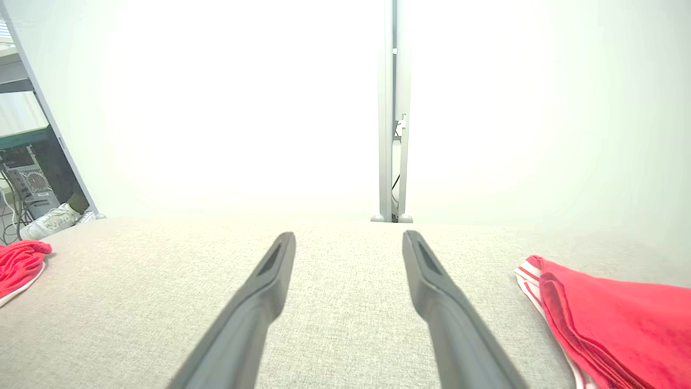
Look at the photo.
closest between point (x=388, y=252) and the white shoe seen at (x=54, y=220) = point (x=388, y=252)
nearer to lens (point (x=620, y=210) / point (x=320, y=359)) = point (x=320, y=359)
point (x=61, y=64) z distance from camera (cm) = 68
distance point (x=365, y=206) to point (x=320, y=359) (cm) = 55
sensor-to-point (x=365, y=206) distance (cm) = 73
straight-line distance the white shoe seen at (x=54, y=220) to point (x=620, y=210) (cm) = 189
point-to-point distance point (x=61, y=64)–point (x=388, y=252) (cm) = 100
